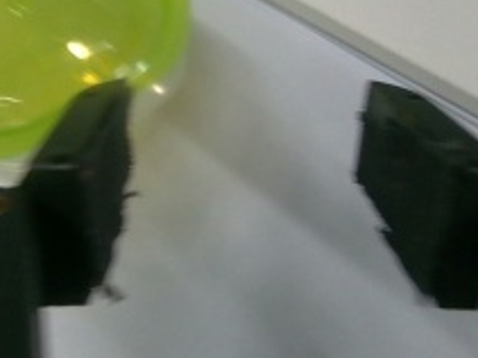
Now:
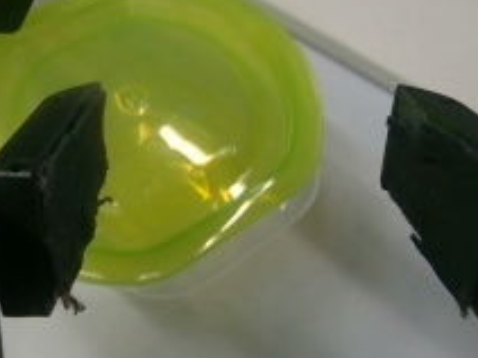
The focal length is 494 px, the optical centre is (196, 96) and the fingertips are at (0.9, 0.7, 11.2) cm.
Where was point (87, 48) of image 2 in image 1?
out of view
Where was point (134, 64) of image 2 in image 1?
out of view
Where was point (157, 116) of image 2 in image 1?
[47, 21]
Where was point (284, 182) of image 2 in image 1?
[155, 66]
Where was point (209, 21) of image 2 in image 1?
out of view
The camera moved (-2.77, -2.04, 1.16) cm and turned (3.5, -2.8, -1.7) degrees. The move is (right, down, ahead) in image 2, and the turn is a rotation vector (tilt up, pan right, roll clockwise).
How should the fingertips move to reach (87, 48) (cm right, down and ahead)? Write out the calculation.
Same point in image 1: out of view, so can't triangulate
Estimated depth ≈ 16.3 cm
Right of the camera = (x - centre x) × depth / focal length = (87 - 196) × 16.3 / 494 = -3.6 cm
Down from the camera = (y - centre y) × depth / focal length = (48 - 96) × 16.3 / 494 = -1.6 cm
From the fingertips = (right, down, depth) - fingertips = (-3.6, -1.6, 16.3) - (0.9, 0.7, 11.2) = (-4.5, -2.3, 5.1) cm
Between the fingers? no
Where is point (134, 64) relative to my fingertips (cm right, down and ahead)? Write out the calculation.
Same point in image 1: out of view, so can't triangulate
Estimated depth ≈ 15.7 cm
Right of the camera = (x - centre x) × depth / focal length = (134 - 196) × 15.7 / 494 = -2.0 cm
Down from the camera = (y - centre y) × depth / focal length = (64 - 96) × 15.7 / 494 = -1.0 cm
From the fingertips = (right, down, depth) - fingertips = (-2.0, -1.0, 15.7) - (0.9, 0.7, 11.2) = (-2.9, -1.7, 4.5) cm
Between the fingers? no
